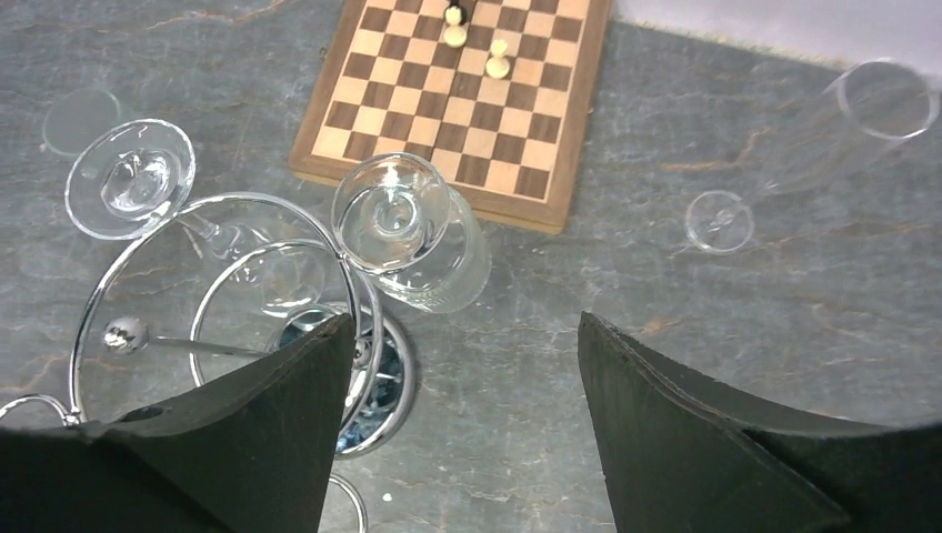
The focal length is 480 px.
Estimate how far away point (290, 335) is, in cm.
44.5
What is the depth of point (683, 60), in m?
0.527
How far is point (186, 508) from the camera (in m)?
0.063
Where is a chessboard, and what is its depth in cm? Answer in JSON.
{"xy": [407, 97], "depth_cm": 49.8}
